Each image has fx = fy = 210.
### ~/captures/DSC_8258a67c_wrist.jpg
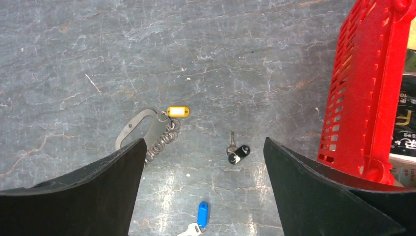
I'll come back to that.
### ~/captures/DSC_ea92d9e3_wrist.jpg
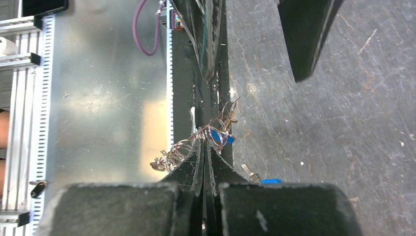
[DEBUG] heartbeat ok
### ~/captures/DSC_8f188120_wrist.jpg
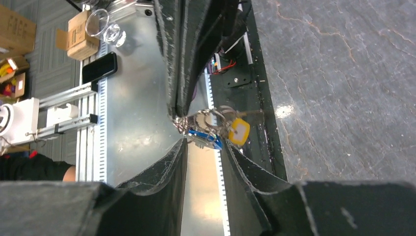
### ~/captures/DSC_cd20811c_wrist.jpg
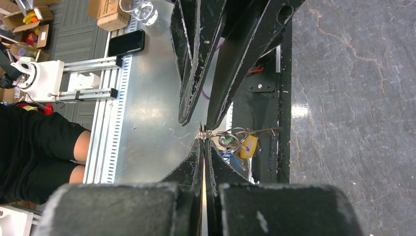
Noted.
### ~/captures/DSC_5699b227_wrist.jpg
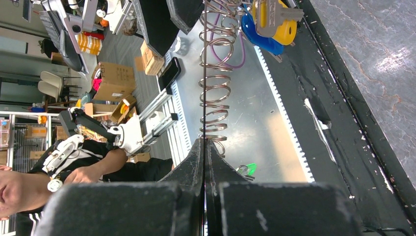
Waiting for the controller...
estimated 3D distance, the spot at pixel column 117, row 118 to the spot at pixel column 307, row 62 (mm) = 2962
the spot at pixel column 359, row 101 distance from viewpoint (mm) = 387
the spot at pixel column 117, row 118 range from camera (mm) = 3001
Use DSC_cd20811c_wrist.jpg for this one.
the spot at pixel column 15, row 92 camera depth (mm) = 1994
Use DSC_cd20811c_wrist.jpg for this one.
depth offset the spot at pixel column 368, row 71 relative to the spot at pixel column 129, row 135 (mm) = -188
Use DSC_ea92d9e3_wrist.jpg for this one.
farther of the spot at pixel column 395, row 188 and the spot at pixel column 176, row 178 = spot at pixel column 395, row 188
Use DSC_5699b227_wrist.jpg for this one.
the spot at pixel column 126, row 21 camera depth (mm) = 1420
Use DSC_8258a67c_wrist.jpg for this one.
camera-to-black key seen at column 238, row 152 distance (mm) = 423
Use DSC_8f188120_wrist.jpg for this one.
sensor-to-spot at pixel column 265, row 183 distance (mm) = 74
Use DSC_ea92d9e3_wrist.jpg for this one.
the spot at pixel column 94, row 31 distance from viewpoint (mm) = 582
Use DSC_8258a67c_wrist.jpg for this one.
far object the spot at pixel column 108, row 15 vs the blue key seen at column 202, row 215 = spot at pixel column 108, row 15
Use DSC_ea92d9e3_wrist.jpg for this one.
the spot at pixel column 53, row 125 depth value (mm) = 567
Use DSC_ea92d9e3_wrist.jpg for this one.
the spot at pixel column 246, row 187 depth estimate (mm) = 34
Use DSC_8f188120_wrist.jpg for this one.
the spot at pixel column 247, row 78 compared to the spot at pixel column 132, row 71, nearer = spot at pixel column 247, row 78
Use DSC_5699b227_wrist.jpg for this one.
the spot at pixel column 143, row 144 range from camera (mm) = 926
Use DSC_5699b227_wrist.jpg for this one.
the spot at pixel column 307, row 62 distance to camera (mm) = 447
